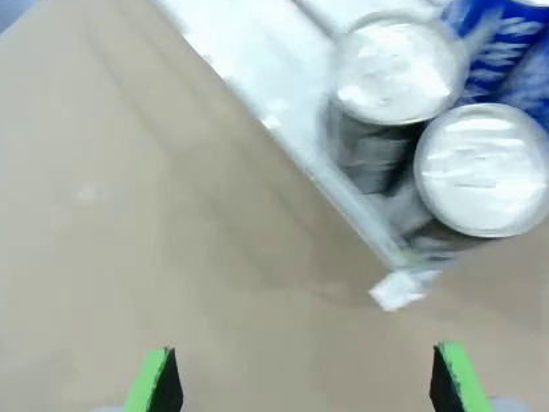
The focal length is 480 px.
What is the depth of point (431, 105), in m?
0.17
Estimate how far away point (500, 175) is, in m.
0.17
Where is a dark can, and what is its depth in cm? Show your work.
Position in the image: (401, 64)
Edge pixels: (336, 58), (425, 125)
Apparent span = sqrt((425 - 336)^2 + (125 - 58)^2) = 111 px
Real span ≈ 4.3 cm
Distance from the camera = focal length * real span / apparent span = 480 * 4.3 / 111 = 18.6 cm
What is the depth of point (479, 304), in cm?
28.2
